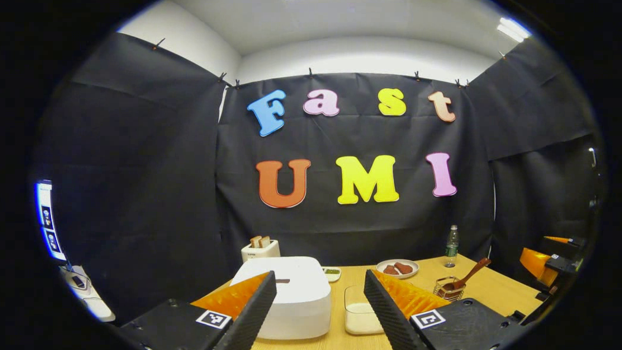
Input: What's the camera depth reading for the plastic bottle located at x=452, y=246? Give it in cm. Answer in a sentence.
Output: By my estimate, the plastic bottle located at x=452, y=246 is 56.3 centimeters from the camera.
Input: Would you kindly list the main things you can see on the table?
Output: Toaster with bread, rounded white appliance, plate of food, bottle, jar with spoon, clear container with white contents, small dish with green contents
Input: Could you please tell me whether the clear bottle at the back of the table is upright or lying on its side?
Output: The bottle is standing upright.
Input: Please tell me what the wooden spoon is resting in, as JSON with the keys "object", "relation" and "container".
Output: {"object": "wooden spoon", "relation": "in", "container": "glass jar"}
